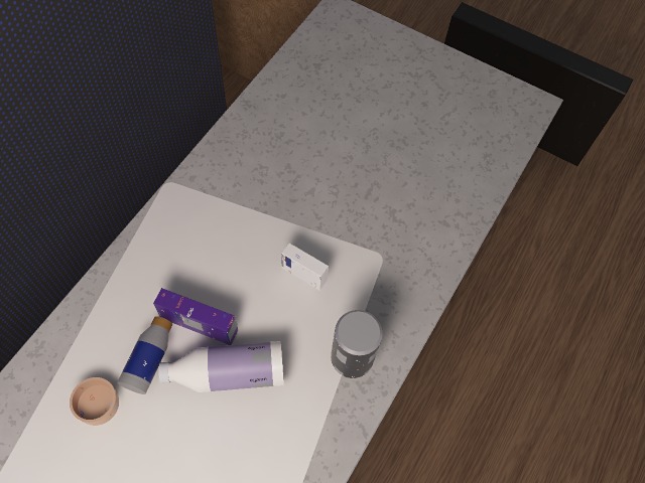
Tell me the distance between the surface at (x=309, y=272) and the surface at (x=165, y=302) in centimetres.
22.2 cm

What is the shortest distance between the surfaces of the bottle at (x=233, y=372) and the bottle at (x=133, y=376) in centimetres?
0.5 cm

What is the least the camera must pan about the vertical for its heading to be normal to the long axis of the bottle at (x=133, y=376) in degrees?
71°

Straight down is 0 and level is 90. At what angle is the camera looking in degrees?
27°

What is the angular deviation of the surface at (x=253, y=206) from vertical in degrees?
89°

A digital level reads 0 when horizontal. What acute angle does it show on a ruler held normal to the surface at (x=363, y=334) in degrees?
90°

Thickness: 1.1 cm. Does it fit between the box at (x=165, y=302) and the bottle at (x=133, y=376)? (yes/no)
No

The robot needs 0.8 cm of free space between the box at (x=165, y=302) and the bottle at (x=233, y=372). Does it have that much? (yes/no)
Yes

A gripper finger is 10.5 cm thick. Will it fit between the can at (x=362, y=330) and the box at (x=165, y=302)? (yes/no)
Yes

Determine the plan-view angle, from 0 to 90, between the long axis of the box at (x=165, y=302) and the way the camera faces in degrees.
73°

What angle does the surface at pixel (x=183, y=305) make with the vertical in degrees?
90°

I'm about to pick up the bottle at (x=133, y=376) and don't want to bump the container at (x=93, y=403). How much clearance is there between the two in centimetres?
0.7 cm

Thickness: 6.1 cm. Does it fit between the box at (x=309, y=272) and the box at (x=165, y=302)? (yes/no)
Yes

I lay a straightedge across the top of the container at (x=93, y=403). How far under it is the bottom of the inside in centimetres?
2.4 cm

